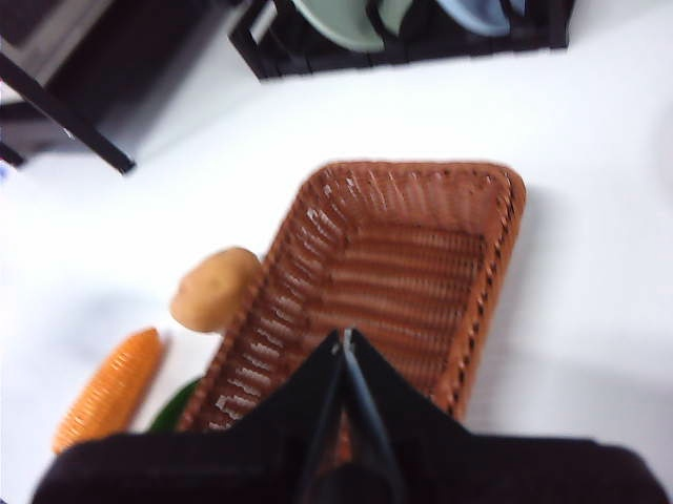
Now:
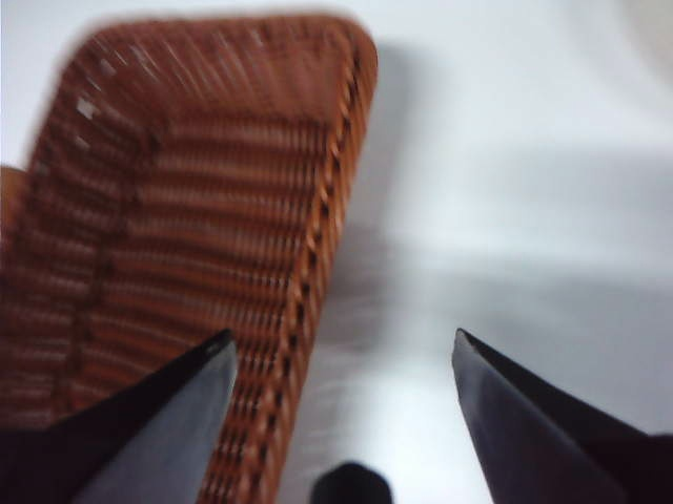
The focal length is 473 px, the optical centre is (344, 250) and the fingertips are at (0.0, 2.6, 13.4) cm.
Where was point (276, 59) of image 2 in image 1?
[448, 190]
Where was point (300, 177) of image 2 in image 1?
[456, 269]
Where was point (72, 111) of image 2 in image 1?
[303, 214]
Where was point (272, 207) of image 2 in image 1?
[435, 288]
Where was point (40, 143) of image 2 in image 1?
[284, 232]
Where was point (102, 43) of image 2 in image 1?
[329, 174]
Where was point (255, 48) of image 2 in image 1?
[435, 182]
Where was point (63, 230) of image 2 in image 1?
[286, 289]
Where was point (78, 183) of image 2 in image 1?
[299, 260]
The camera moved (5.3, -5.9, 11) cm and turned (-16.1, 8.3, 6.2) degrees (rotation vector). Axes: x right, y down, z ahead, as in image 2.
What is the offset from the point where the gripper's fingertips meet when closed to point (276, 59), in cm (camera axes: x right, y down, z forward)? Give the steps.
Match in image 1: (448, 190)
Lens distortion: small
Corrected for the turn = (448, 190) rotated by (16.1, -8.3, -6.2) degrees = (368, 41)
Disparity in x = 368 − 276 = 92 px
Pixels from centre = 368 − 344 = 24 px
Depth = (focal length × move right − pixels from centre × move ahead) ÷ disparity = (473 × 5.3 − 24 × 11) ÷ 92 = (2506.9 − 264) ÷ 92 = 2242.9 ÷ 92 = 24.4 cm
Right of the camera = (x − centre x) × depth ÷ focal length = (276 − 344) × 24.4 ÷ 473 = -3.5 cm
Down from the camera = (y − centre y) × depth ÷ focal length = (59 − 250) × 24.4 ÷ 473 = -9.9 cm
Offset = (right, down, depth) − fingertips = (-3.5, -9.9, 24.4) − (0.0, 2.6, 13.4) = (-3.5, -12.5, 11.0) cm
Between the fingers? no
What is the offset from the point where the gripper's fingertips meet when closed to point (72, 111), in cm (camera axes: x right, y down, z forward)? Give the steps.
Match in image 1: (303, 214)
Lens distortion: small
Corrected for the turn = (303, 214) rotated by (16.1, -8.3, -6.2) degrees = (216, 80)
Disparity in x = 216 − 72 = 144 px
Pixels from centre = 216 − 344 = -128 px
Depth = (focal length × move right − pixels from centre × move ahead) ÷ disparity = (473 × 5.3 − (-128) × 11) ÷ 144 = (2506.9 − (-1408)) ÷ 144 = 3914.9 ÷ 144 = 27.2 cm
Right of the camera = (x − centre x) × depth ÷ focal length = (72 − 344) × 27.2 ÷ 473 = -15.6 cm
Down from the camera = (y − centre y) × depth ÷ focal length = (111 − 250) × 27.2 ÷ 473 = -8.0 cm
Offset = (right, down, depth) − fingertips = (-15.6, -8.0, 27.2) − (0.0, 2.6, 13.4) = (-15.6, -10.6, 13.8) cm
Between the fingers? no
